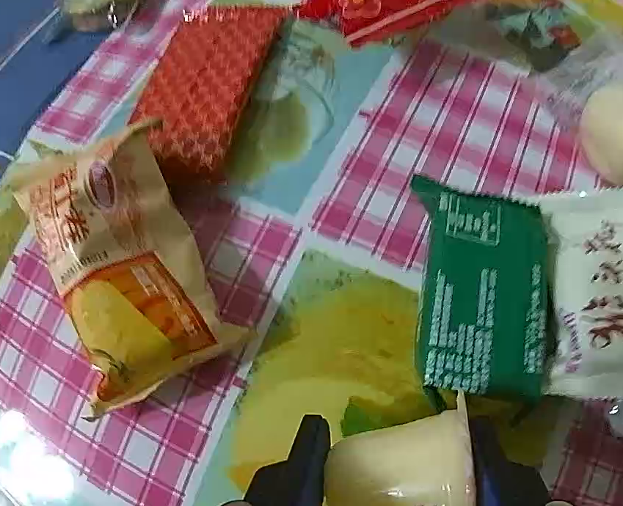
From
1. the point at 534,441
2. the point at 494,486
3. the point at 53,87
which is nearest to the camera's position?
the point at 494,486

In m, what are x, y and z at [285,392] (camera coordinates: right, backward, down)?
(-0.010, -0.151, 0.048)

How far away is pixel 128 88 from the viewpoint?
0.21 metres

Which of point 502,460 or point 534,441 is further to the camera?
point 534,441

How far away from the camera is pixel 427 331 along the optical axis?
131 mm

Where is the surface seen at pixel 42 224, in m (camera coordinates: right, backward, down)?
(-0.092, -0.134, -0.012)

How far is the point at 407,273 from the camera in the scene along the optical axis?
16.4cm

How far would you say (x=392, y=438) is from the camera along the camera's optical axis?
0.10m

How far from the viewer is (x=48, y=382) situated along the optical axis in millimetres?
157

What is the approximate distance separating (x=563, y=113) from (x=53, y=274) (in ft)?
0.69

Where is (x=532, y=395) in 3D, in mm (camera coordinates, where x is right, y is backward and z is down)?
(67, -121, 43)

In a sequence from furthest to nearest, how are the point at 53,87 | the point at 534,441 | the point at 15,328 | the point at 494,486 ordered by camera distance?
the point at 53,87 → the point at 15,328 → the point at 534,441 → the point at 494,486

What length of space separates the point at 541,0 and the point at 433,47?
0.297 ft

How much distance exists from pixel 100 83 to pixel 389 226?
17.4cm

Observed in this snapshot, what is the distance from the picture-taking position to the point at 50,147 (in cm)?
20.1

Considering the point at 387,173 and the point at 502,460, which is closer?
the point at 502,460

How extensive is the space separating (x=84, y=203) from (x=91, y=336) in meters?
0.04

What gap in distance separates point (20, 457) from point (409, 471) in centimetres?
16.1

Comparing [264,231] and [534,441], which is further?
[264,231]

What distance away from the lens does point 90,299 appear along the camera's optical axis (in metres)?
0.13

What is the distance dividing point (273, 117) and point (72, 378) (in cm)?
13.8

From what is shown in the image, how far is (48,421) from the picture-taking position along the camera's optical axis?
0.496 ft

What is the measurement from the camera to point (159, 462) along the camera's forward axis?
144 mm
